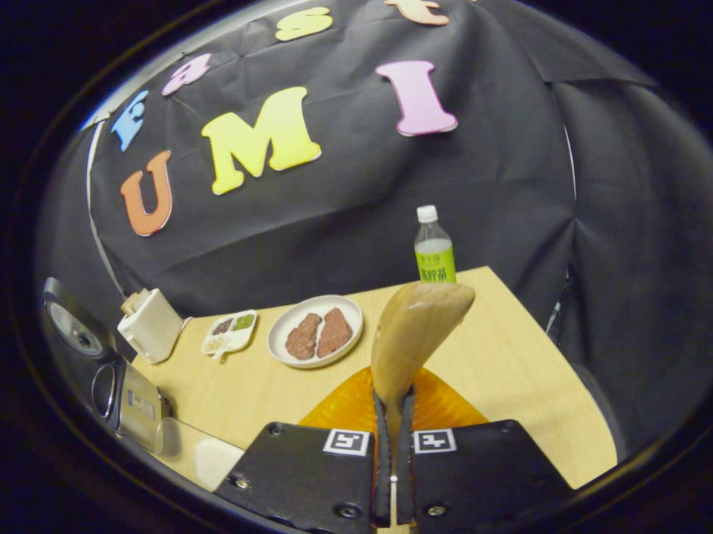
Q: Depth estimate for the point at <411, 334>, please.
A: Maybe 8.3 centimetres.
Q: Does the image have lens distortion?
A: Yes, it has a strong fisheye look with dark, rounded edges.
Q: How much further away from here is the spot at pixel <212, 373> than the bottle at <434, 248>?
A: 6.6 centimetres farther.
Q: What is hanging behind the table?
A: A black cloth backdrop with colourful letters on it is hanging there.
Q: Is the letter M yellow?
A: Yes, it's yellow.
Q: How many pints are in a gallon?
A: Eight pints.
